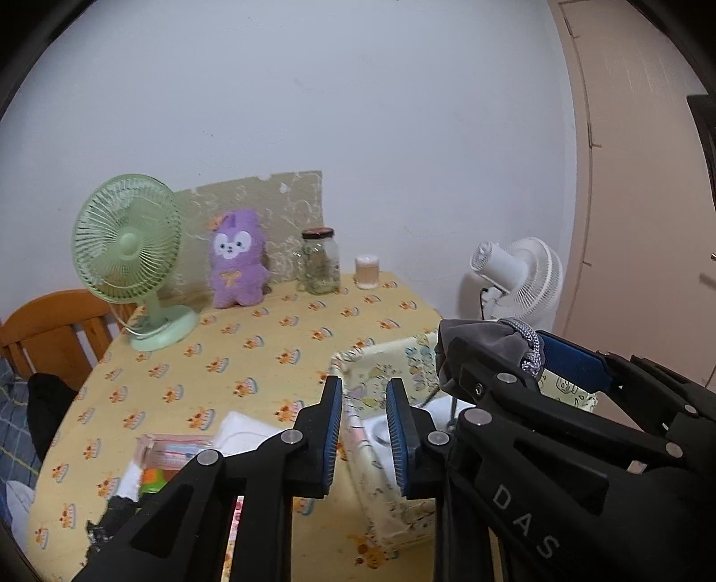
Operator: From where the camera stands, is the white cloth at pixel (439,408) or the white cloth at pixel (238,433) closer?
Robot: The white cloth at pixel (238,433).
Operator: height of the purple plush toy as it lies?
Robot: Roughly 18.3 cm.
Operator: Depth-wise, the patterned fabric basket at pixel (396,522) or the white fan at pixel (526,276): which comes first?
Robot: The patterned fabric basket.
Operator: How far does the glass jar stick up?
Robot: Roughly 13.0 cm.
